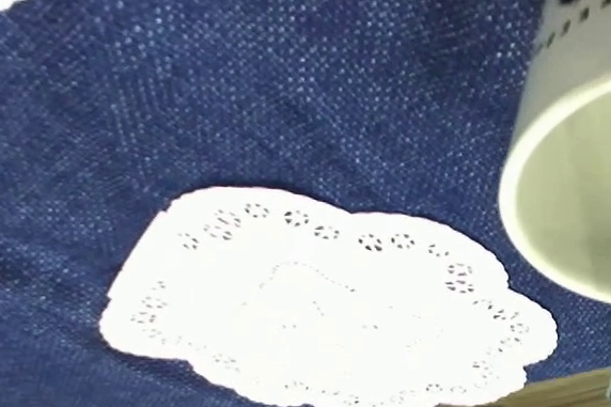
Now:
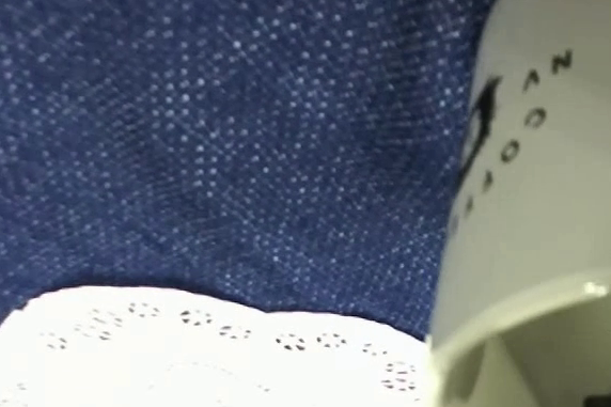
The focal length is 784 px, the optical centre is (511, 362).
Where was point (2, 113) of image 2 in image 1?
[163, 38]
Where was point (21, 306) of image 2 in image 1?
[166, 207]
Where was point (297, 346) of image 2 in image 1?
[375, 247]
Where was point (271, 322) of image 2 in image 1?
[355, 222]
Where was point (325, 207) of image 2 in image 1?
[394, 115]
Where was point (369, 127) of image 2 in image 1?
[424, 42]
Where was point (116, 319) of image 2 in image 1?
[236, 220]
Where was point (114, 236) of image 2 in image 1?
[236, 143]
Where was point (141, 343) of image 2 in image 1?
[254, 242]
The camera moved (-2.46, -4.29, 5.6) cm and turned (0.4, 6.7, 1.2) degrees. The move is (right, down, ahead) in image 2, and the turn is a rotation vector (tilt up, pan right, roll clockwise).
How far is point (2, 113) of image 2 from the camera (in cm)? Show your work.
Match in image 1: (163, 38)
Lens distortion: small
Corrected for the turn = (163, 38) rotated by (-0.4, -6.7, -1.2) degrees = (41, 33)
Disparity in y = 33 - 113 = -80 px
Pixels from centre = 33 - 362 = -329 px
Depth = (focal length * move down - pixels from centre * move ahead) / disparity = (784 * (-4.29) - (-329) * 5.6) / (-80) = (-3363.36 - (-1842.4)) / (-80) = -1520.96 / (-80) = 19.0 cm
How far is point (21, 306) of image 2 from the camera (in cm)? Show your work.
Match in image 1: (166, 207)
Lens distortion: small
Corrected for the turn = (166, 207) rotated by (-0.4, -6.7, -1.2) degrees = (47, 212)
Disparity in y = 212 - 306 = -94 px
Pixels from centre = 212 - 362 = -150 px
Depth = (focal length * move down - pixels from centre * move ahead) / disparity = (784 * (-4.29) - (-150) * 5.6) / (-94) = (-3363.36 - (-840)) / (-94) = -2523.36 / (-94) = 26.8 cm
